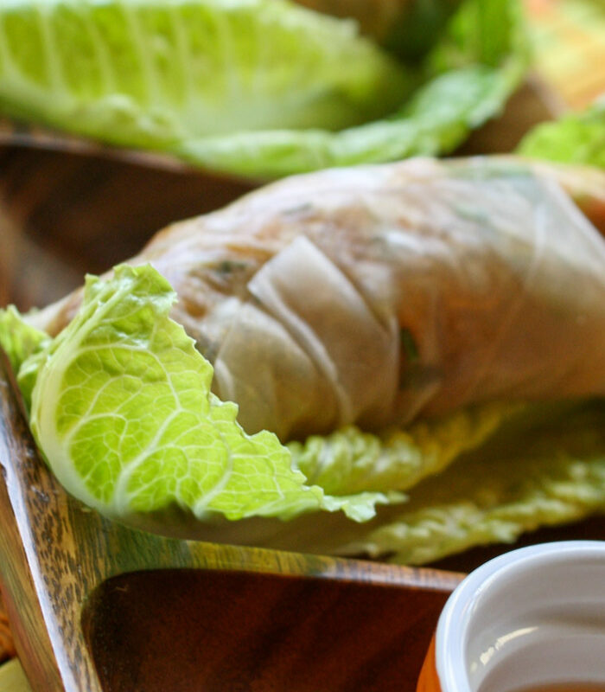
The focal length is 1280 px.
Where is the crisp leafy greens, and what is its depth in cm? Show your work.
Pixel: (155, 418)
Edges: (54, 340), (359, 519)
Span in pixels = sqrt((359 - 54)^2 + (519 - 340)^2) = 354 px
True span ≈ 7.5 cm
Distance = focal length * true span / span in pixels = 1280 * 7.5 / 354 = 27.1 cm
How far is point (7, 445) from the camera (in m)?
0.276
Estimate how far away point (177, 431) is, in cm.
27.2
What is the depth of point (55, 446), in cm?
27.2
